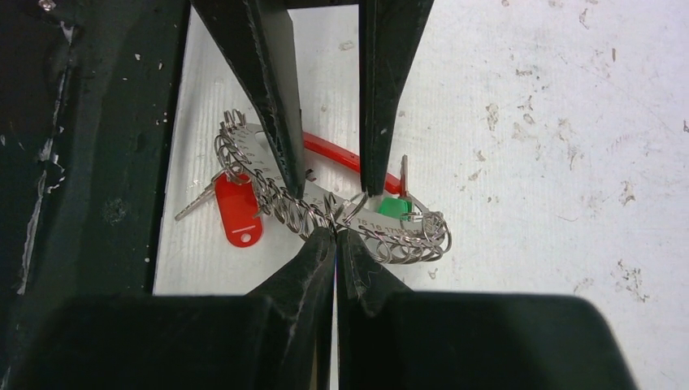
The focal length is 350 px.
Prompt: Say whether the point at (x=659, y=241) is located less than 10 cm from the camera that shot this.
Response: no

Prompt: Which is further into the scene, the point at (x=171, y=138) or the point at (x=543, y=90)? Answer in a sentence.
Response: The point at (x=543, y=90) lies farther out.

Prompt: is the point at (x=158, y=105) further away than 10 cm from cam
Response: yes

Prompt: distance camera the point at (x=198, y=49)
Use centimeters. Tell me briefly.
Response: Depth: 23.3 cm.

Prompt: Pick the farther one: the point at (x=673, y=48) or the point at (x=135, y=27). Answer in a sentence.
Response: I'd go with the point at (x=673, y=48).

